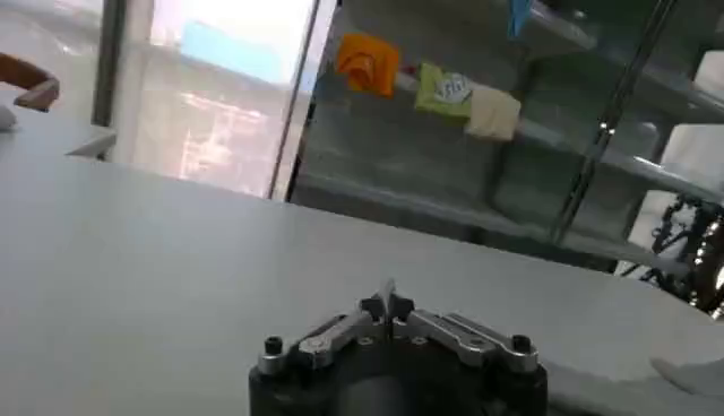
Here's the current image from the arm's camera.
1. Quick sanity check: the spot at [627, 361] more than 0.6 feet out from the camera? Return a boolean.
True
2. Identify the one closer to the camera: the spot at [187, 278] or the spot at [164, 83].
Closer: the spot at [187, 278]
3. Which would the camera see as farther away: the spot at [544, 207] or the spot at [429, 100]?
the spot at [544, 207]
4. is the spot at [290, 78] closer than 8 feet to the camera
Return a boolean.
True
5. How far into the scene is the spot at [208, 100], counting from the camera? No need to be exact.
The depth is 5 feet.
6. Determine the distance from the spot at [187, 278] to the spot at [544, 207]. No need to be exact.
approx 4 feet
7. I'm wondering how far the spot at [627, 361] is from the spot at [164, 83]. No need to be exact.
Best guess: 6 feet.
